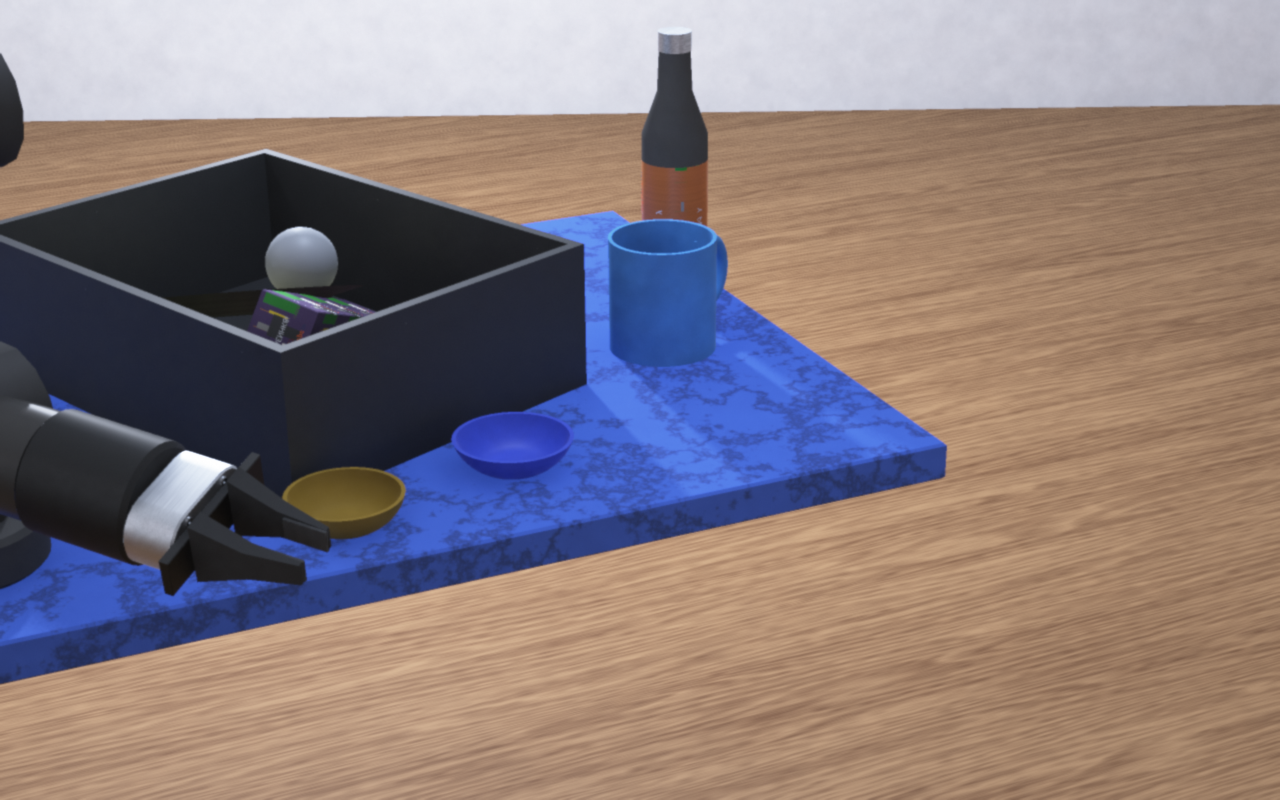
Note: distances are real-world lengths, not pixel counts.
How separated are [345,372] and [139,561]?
1.206ft

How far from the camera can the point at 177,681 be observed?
7.732 feet

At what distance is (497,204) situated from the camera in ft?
13.216

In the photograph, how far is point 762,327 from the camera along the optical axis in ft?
5.623

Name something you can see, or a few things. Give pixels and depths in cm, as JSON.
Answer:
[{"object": "bottle", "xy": [674, 138], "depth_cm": 174.5}]

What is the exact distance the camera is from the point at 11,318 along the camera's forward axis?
1595 millimetres

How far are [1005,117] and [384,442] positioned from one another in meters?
3.388

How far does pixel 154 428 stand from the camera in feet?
4.906

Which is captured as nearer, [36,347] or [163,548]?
[163,548]

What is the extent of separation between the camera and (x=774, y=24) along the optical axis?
15.028 feet

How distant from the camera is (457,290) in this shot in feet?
4.799

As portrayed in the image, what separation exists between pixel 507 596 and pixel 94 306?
1115 millimetres

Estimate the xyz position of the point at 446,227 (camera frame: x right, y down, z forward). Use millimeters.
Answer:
(-161, -144, 1648)

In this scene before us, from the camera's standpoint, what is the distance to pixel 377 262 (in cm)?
172.6

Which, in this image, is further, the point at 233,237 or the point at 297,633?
the point at 297,633

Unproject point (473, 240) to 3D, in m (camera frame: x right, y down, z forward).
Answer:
(-0.137, -0.131, 1.630)

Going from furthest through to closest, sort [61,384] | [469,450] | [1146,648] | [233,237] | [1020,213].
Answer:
1. [1020,213]
2. [1146,648]
3. [233,237]
4. [61,384]
5. [469,450]

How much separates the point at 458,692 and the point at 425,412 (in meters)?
0.923
